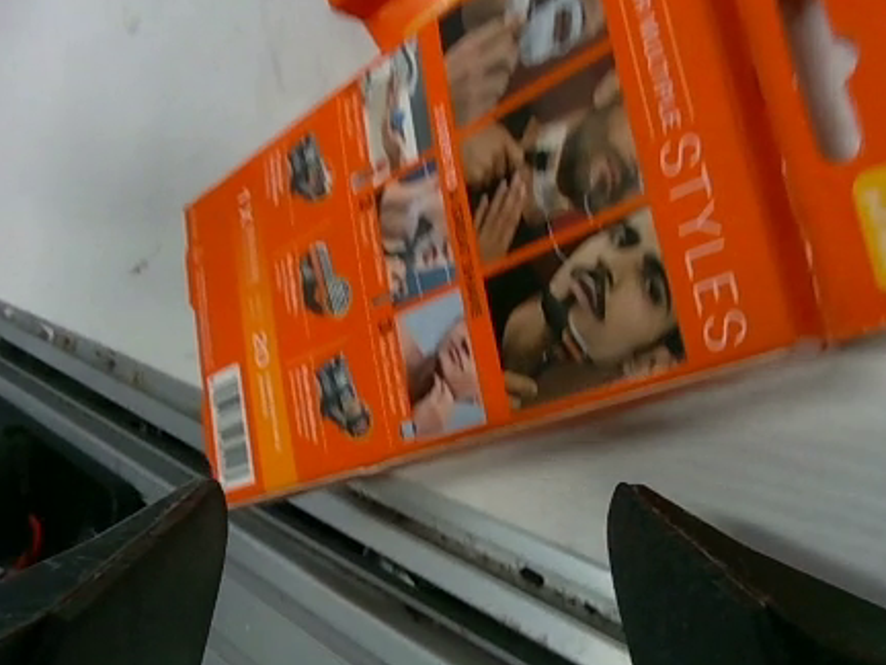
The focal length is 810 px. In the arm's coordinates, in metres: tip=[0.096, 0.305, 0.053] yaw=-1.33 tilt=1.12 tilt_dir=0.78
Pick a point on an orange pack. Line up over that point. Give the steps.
Orange pack: pixel (649, 167)
Where the gripper would land: (574, 474)
Error right in the picture ≈ 0.033 m
Error up in the picture ≈ 0.060 m
Picture right, in the arm's axes = (cos(yaw), sin(yaw)) = (cos(-1.33), sin(-1.33)) = (0.238, -0.971)
Picture up, in the arm's axes = (-sin(yaw), cos(yaw)) = (0.971, 0.238)
Move = error right × picture right + error up × picture up = 0.033 × (0.238, -0.971) + 0.060 × (0.971, 0.238) = (0.066, -0.018) m
Target = tip + move = (0.096, 0.305) + (0.066, -0.018) = (0.162, 0.287) m
Distance to move = √(0.066² + (-0.018)²) = 0.068 m
Already lined up (within 0.02 m)? 0.068 ≥ 0.02, so no
